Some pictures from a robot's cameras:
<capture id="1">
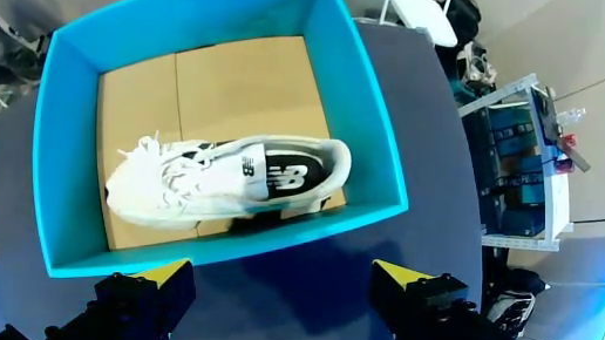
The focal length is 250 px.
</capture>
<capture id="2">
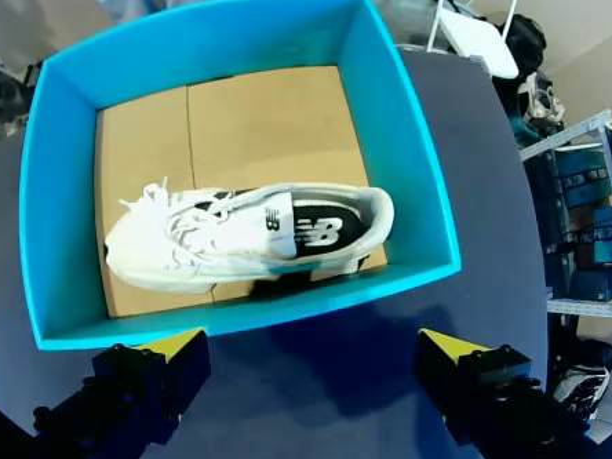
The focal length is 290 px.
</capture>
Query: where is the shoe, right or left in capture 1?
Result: left
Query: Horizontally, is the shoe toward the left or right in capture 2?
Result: left
